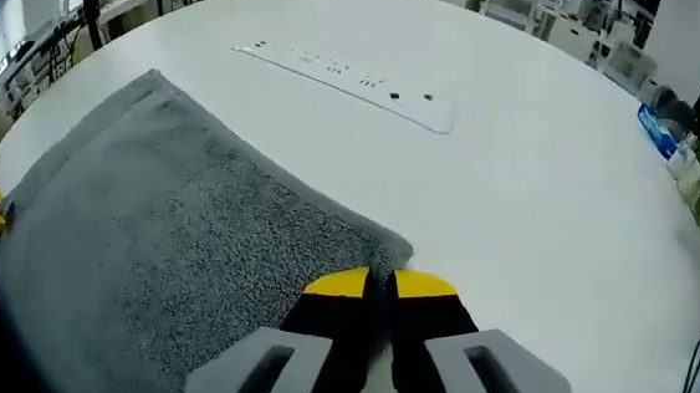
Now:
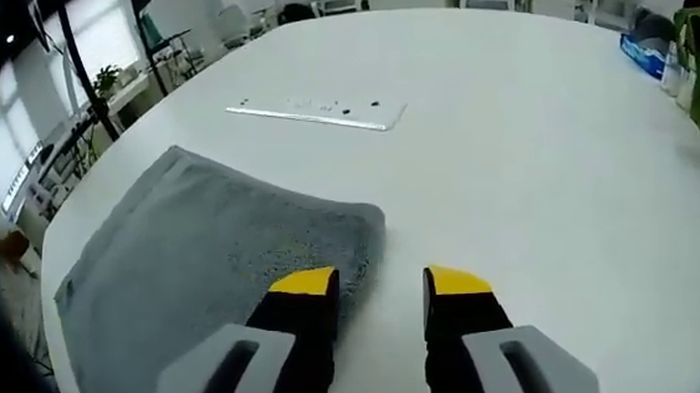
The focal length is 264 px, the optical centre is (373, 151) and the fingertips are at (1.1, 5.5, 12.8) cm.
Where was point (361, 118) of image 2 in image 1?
[407, 107]
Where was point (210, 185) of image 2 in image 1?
[188, 136]
